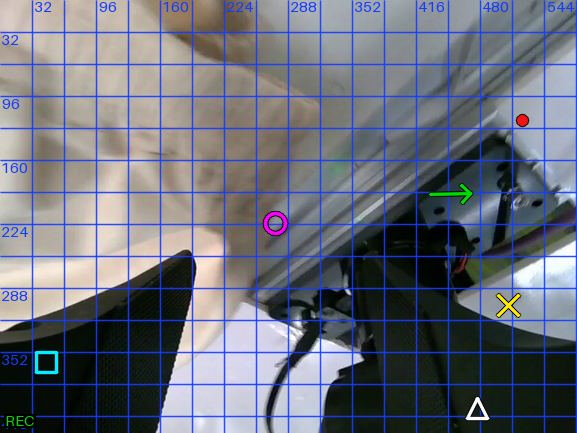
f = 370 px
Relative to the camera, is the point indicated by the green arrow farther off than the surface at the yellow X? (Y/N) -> N
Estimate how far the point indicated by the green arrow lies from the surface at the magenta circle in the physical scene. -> 0.120m
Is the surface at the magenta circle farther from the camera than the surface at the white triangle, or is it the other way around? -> the surface at the magenta circle
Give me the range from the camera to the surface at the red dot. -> 0.185m
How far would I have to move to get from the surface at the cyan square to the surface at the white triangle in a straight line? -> 0.073m
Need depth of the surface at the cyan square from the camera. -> 0.063m
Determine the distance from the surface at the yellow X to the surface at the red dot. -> 0.171m
